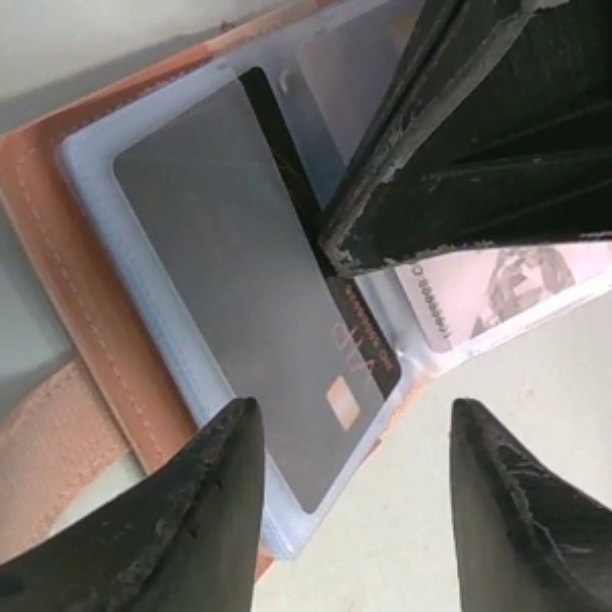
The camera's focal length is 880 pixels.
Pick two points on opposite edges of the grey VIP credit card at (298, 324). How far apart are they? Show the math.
Physical size ≈ 8.4 cm
Opposite edges: (183, 115), (361, 437)
Apparent size = √((361 - 183)² + (437 - 115)²) = 368 px
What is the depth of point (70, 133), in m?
0.157
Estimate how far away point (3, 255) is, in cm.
15.5
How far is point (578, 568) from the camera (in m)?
0.078
